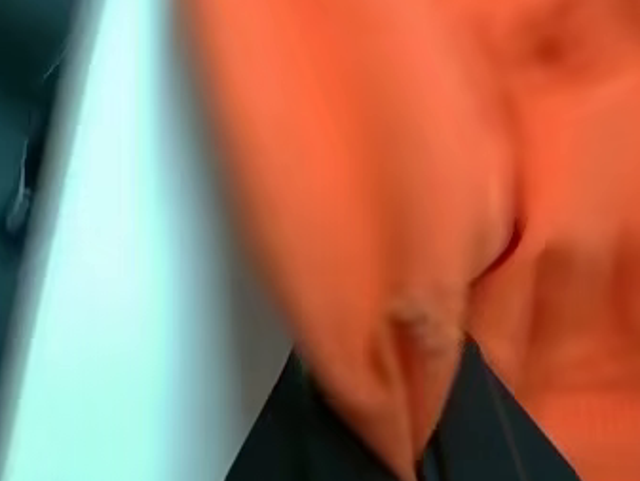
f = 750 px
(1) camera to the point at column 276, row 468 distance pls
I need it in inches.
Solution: 2.6
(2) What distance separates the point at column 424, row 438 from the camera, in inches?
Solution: 2.7
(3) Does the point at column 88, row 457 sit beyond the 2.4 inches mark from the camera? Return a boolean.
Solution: True
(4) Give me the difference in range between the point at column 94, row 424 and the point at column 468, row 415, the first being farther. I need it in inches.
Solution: 1.9
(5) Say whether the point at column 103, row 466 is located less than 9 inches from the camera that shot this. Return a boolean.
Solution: True
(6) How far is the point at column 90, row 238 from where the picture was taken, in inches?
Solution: 5.0
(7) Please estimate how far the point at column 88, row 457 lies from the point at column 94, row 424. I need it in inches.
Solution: 0.2
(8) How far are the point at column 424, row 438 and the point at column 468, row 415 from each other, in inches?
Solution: 0.2
